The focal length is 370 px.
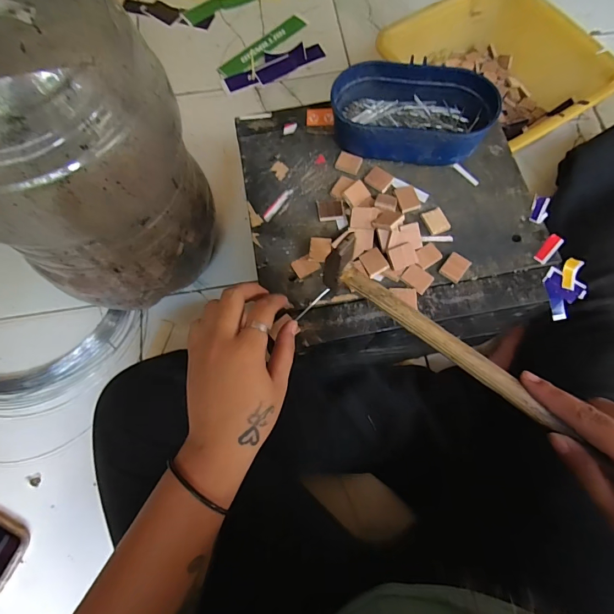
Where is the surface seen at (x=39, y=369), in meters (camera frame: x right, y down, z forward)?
(-0.379, 0.089, 0.528)

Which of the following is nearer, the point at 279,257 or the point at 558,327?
the point at 279,257

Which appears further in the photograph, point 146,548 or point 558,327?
point 558,327

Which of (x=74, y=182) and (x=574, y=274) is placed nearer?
(x=74, y=182)

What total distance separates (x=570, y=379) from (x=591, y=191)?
27.4cm

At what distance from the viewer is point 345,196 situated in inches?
14.37

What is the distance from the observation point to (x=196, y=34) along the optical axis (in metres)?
0.743

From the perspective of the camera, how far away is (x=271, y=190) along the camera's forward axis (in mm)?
383

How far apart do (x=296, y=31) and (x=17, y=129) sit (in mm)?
660

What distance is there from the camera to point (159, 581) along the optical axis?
9.15 inches

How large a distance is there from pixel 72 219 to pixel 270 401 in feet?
0.773

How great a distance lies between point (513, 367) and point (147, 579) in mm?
413

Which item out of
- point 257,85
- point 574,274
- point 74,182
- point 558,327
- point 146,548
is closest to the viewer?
point 146,548

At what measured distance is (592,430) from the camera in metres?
0.219

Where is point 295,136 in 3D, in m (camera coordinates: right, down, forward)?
(-0.012, -0.186, 0.405)

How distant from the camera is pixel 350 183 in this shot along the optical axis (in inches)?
14.47

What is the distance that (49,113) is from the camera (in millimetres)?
267

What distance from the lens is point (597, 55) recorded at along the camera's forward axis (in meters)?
0.534

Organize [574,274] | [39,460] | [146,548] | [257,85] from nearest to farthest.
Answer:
[146,548], [574,274], [39,460], [257,85]

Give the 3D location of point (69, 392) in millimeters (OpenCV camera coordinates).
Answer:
(-330, 119, 517)

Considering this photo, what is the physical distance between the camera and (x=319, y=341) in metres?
0.330

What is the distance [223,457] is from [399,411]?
0.788ft

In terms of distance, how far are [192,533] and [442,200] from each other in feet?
1.153
